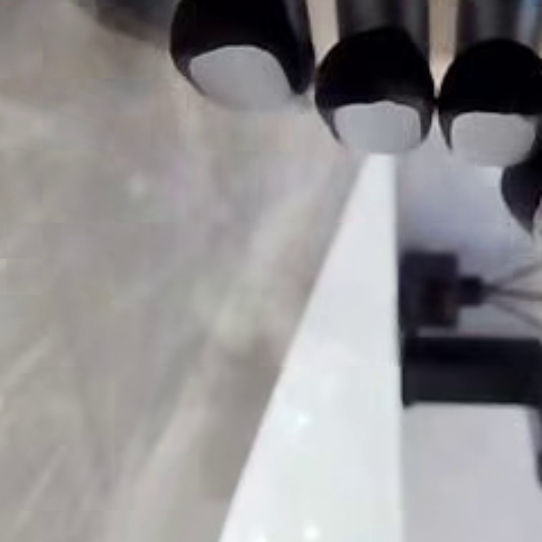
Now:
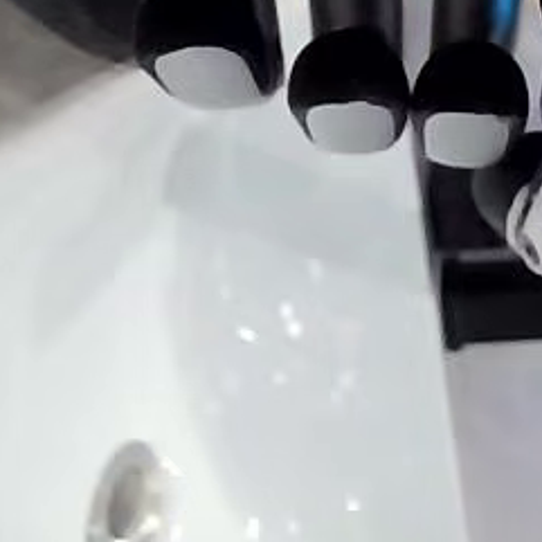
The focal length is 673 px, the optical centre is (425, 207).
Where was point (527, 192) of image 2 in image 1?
moved
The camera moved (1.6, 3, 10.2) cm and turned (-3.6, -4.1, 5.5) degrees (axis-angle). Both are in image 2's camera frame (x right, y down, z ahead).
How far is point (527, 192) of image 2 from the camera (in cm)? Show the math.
Same point in image 1: it moved, so can't triangulate
Depth ≈ 12.3 cm
